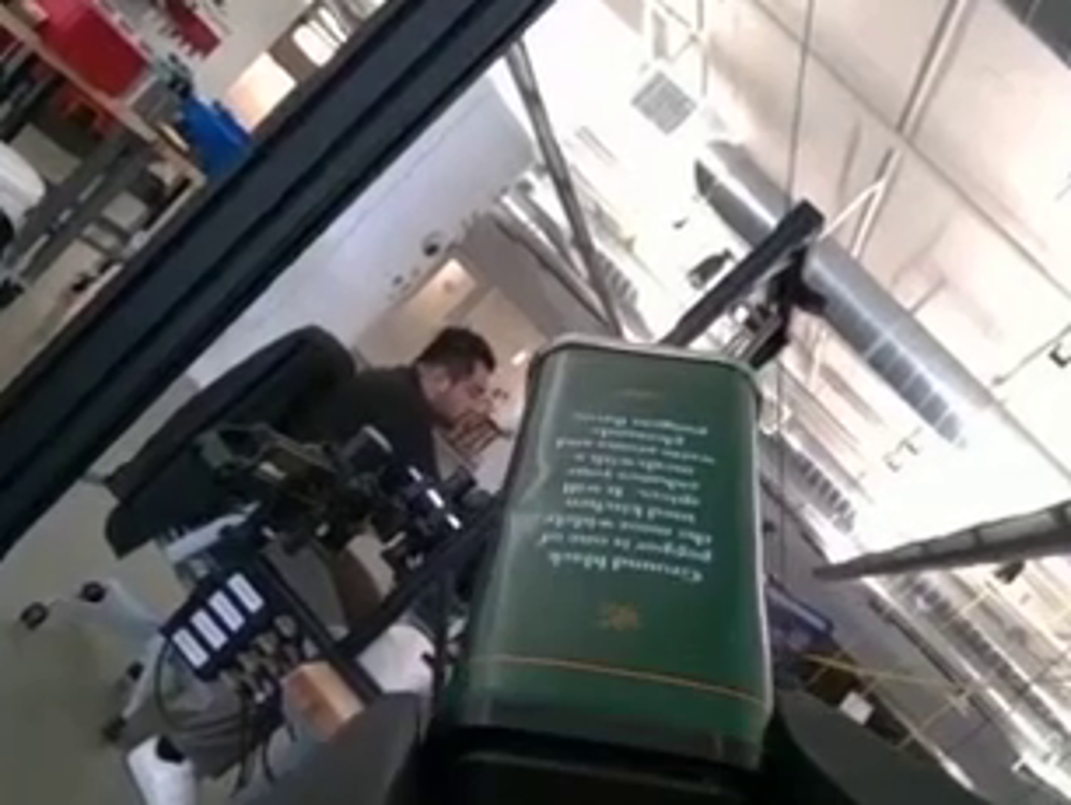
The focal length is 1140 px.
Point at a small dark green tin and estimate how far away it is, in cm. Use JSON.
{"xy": [610, 579], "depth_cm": 11.1}
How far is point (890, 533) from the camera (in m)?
4.800
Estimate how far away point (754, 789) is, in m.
0.095
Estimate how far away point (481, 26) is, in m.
0.412
